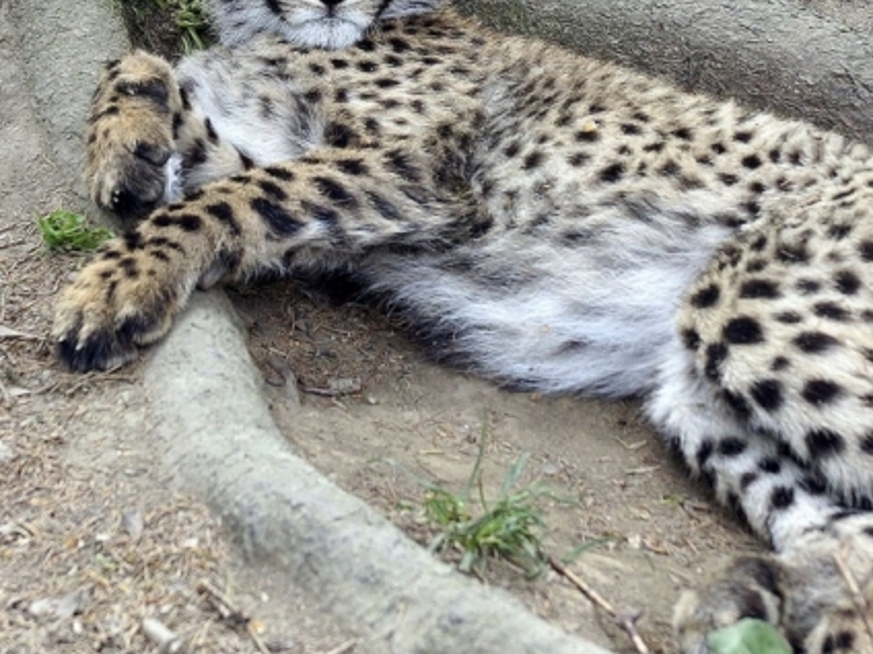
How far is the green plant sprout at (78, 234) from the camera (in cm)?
351.8
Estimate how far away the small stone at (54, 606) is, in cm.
255.3
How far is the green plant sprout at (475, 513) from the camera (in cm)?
276.4
